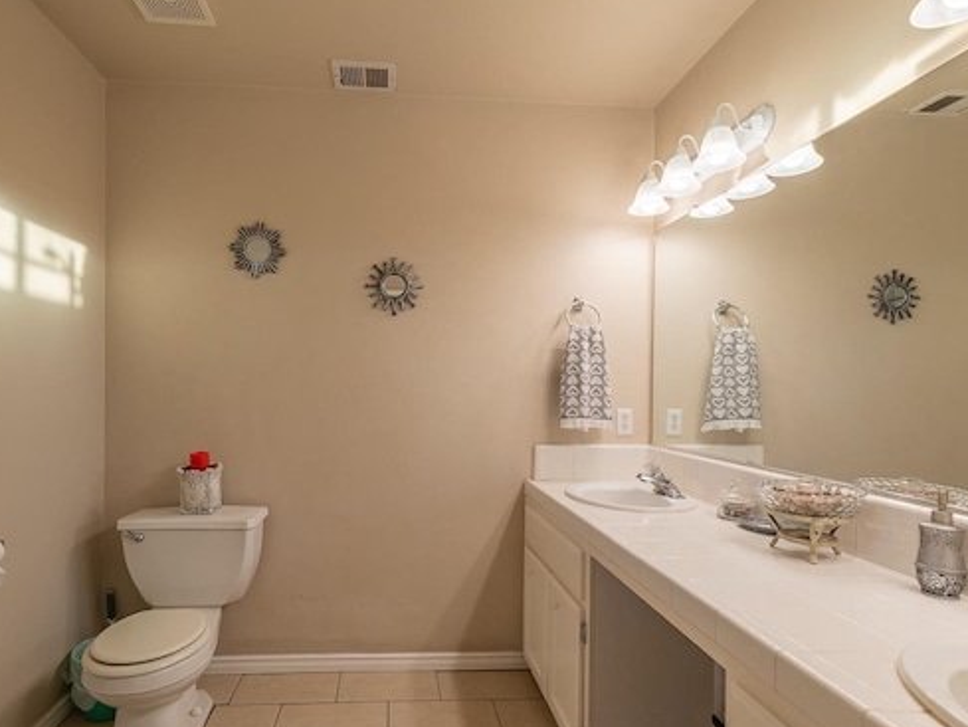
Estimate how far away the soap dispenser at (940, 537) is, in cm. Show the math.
Edge pixels: (941, 489), (940, 597)
Real span ≈ 21.7 cm
Span in pixels = √((941 - 940)² + (597 - 489)²) = 108 px
Focal length ≈ 550 px
Distance from the camera = focal length · real span / span in pixels = 550 · 21.7 / 108 = 110.5 cm
